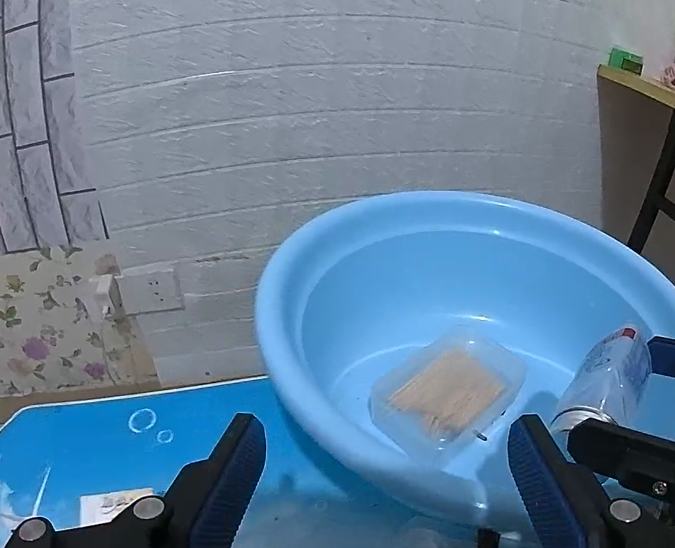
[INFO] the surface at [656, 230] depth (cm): 95.5
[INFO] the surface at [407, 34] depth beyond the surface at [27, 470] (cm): 37.1
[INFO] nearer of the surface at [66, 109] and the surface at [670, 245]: surface at [66, 109]
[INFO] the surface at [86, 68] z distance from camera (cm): 50.7
